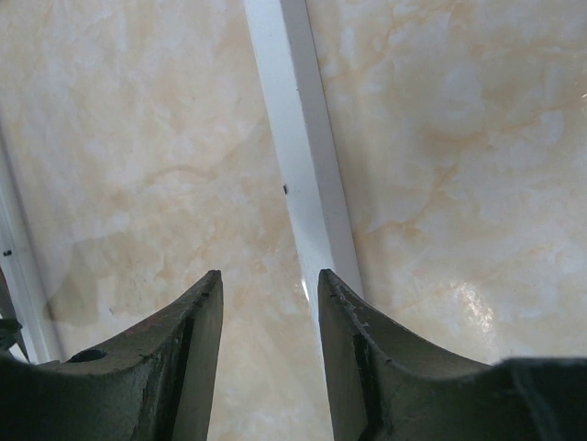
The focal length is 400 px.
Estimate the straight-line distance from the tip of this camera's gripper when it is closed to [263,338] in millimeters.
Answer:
112

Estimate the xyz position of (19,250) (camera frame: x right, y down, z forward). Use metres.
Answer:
(-0.274, 0.030, 0.384)

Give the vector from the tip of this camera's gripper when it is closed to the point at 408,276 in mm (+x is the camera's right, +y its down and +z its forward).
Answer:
(64, 5, 45)

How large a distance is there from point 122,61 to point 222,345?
0.668ft

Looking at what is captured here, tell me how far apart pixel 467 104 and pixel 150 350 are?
153mm

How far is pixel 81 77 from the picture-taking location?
0.943 ft

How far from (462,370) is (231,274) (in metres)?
0.199

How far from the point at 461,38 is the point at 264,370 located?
21.1cm

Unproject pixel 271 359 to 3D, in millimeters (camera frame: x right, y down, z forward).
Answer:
(-14, 87, 248)

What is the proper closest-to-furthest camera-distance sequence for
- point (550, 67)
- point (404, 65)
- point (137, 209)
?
point (550, 67), point (404, 65), point (137, 209)

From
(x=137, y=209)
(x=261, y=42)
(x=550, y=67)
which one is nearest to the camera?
(x=550, y=67)

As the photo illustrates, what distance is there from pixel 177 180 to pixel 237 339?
0.365ft

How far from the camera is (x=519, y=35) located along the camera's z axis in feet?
0.501

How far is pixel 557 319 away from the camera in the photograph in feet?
0.542

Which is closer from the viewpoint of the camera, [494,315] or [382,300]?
[494,315]

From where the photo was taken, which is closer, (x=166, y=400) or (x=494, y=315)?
(x=166, y=400)

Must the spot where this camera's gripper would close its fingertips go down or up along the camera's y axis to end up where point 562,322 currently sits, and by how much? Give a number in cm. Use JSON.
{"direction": "down", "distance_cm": 2.0}

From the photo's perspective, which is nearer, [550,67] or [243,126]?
[550,67]

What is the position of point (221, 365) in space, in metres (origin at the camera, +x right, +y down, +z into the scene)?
(-0.050, 0.100, 0.272)

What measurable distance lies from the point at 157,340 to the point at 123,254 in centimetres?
24.5

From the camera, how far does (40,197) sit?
0.348m

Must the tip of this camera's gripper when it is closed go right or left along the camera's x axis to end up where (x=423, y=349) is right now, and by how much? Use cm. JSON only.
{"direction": "right", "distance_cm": 3.4}

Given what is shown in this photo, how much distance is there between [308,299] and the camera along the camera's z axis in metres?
0.225

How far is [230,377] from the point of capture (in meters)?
0.269

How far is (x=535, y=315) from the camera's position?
169 mm

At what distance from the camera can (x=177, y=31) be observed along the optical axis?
23.5 centimetres

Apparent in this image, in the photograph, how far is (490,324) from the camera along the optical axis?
0.586 feet
